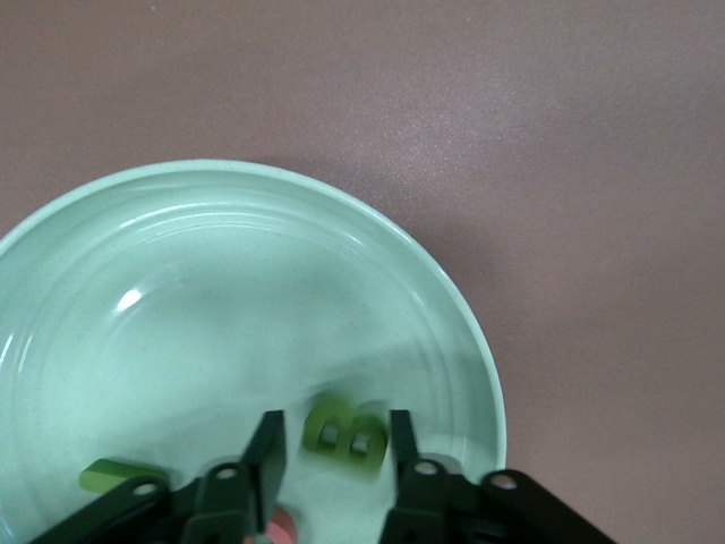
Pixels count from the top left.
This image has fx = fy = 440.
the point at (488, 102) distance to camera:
6.2 inches
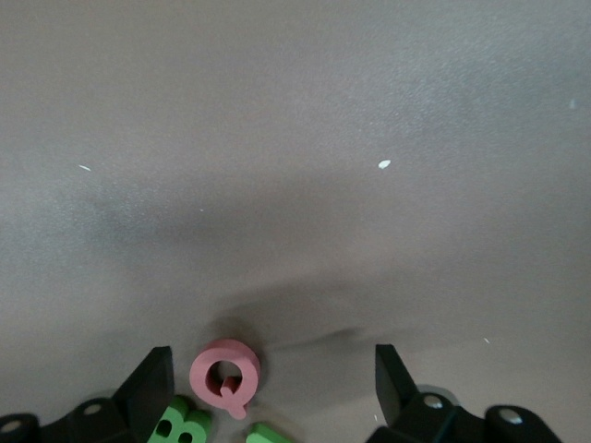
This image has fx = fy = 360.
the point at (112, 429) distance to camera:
3.6 inches
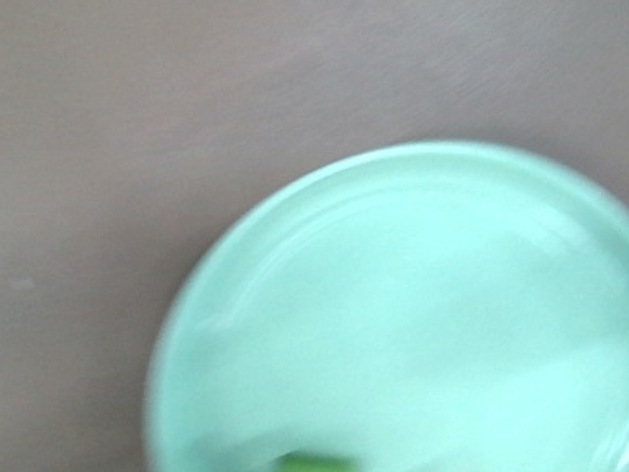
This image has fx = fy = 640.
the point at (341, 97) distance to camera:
9.1 inches
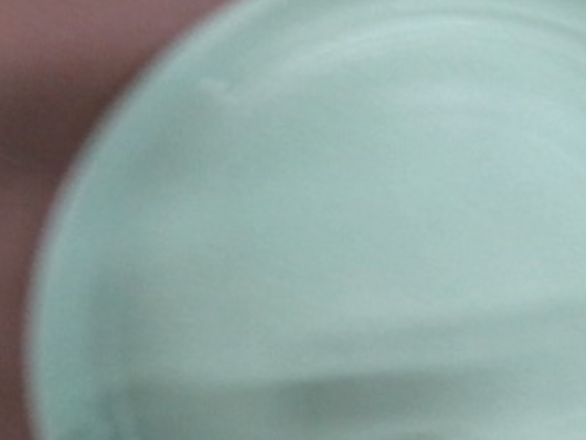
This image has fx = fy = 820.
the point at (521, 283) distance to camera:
8.2 inches
